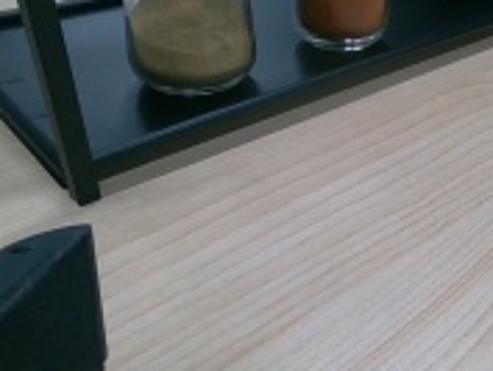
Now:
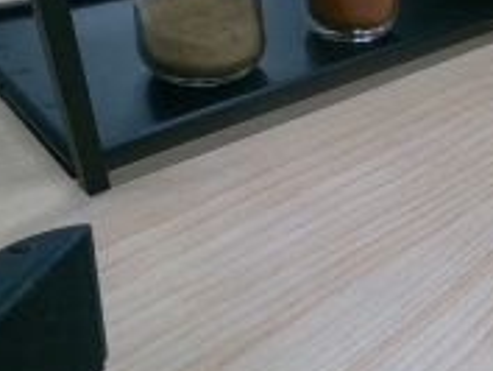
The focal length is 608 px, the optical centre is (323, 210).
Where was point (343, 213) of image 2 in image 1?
[334, 221]
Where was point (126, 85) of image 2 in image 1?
[117, 94]
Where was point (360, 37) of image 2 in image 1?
[351, 46]
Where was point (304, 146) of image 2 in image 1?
[295, 155]
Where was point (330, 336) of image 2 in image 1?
[320, 345]
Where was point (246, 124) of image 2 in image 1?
[237, 133]
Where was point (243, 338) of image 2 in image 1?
[234, 348]
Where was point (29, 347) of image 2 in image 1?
on the gripper
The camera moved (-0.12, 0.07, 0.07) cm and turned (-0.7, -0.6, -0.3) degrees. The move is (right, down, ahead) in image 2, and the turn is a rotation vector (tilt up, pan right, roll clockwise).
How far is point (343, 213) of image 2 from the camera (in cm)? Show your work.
Same point in image 1: (334, 221)
Lens distortion: small
With the camera's turn undone = (334, 221) rotated by (0.7, 0.6, 0.3) degrees = (340, 214)
Parallax in x = 340 - 343 = -3 px, too small to triangulate
Depth ≈ 25.2 cm
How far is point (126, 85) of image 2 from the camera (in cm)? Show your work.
Same point in image 1: (117, 94)
Lens distortion: small
With the camera's turn undone = (117, 94) rotated by (0.7, 0.6, 0.3) degrees = (124, 86)
Parallax in x = 124 - 126 = -2 px, too small to triangulate
Depth ≈ 31.9 cm
